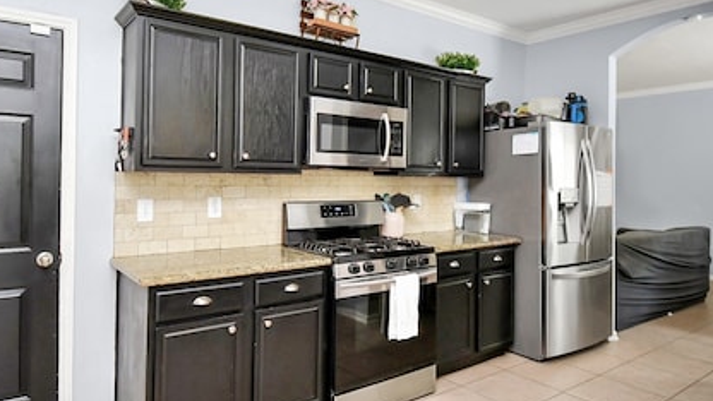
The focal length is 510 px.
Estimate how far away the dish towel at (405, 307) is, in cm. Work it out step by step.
Edges: (404, 274), (402, 340)
Real size ≈ 38.8 cm
Size in the image = sqrt((404 - 402)^2 + (340 - 274)^2) = 66 px
Distance from the camera = focal length * real size / size in the image = 510 * 38.8 / 66 = 299.8 cm
